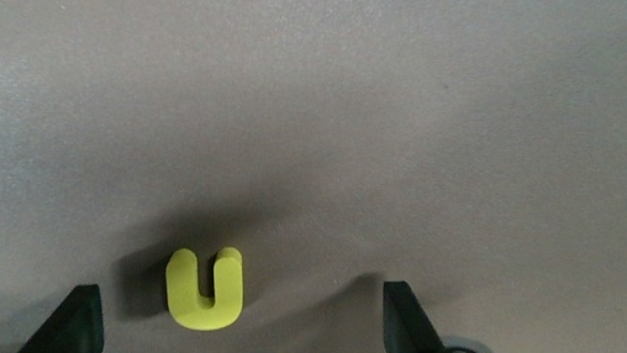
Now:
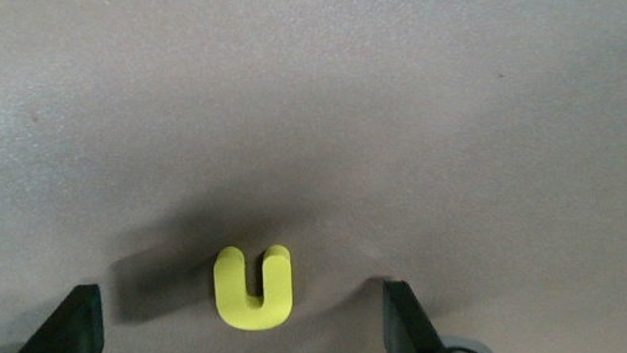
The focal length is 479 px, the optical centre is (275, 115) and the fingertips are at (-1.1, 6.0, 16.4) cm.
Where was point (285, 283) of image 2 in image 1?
[236, 284]
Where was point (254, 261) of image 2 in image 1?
[207, 262]
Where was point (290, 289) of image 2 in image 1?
[241, 290]
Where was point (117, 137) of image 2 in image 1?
[72, 140]
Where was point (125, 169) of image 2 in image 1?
[79, 172]
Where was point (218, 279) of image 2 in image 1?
[171, 280]
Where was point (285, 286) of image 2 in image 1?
[236, 288]
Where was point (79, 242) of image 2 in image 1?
[33, 243]
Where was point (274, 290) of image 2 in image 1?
[225, 291]
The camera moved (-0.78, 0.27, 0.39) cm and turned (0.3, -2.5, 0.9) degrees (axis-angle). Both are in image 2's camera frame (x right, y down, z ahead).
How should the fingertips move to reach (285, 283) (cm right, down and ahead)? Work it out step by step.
Same point in image 1: (236, 284)
Lens distortion: small
With the camera's turn undone = (236, 284) rotated by (-0.3, 2.5, -0.9) degrees = (260, 287)
Disparity in x = 260 - 285 = -25 px
Pixels from centre = 260 - 275 = -15 px
Depth = (focal length · move right - pixels from centre · move ahead) / disparity = (479 · (-0.78) - (-15) · 0.39) / (-25) = (-373.62 - (-5.85)) / (-25) = -367.77 / (-25) = 14.7 cm
Right of the camera = (x - centre x) · depth / focal length = (285 - 275) · 14.7 / 479 = 0.3 cm
Down from the camera = (y - centre y) · depth / focal length = (283 - 115) · 14.7 / 479 = 5.2 cm
Offset = (right, down, depth) - fingertips = (0.3, 5.2, 14.7) - (-1.1, 6.0, 16.4) = (1.4, -0.8, -1.7) cm
Between the fingers? yes
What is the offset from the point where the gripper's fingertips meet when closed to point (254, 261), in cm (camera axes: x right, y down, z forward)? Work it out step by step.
Same point in image 1: (207, 262)
Lens distortion: small
With the camera's turn undone = (207, 262) rotated by (-0.3, 2.5, -0.9) degrees = (230, 265)
Disparity in x = 230 - 254 = -24 px
Pixels from centre = 230 - 275 = -45 px
Depth = (focal length · move right - pixels from centre · move ahead) / disparity = (479 · (-0.78) - (-45) · 0.39) / (-24) = (-373.62 - (-17.55)) / (-24) = -356.07 / (-24) = 14.8 cm
Right of the camera = (x - centre x) · depth / focal length = (254 - 275) · 14.8 / 479 = -0.6 cm
Down from the camera = (y - centre y) · depth / focal length = (261 - 115) · 14.8 / 479 = 4.5 cm
Offset = (right, down, depth) - fingertips = (-0.6, 4.5, 14.8) - (-1.1, 6.0, 16.4) = (0.5, -1.5, -1.6) cm
Between the fingers? maybe
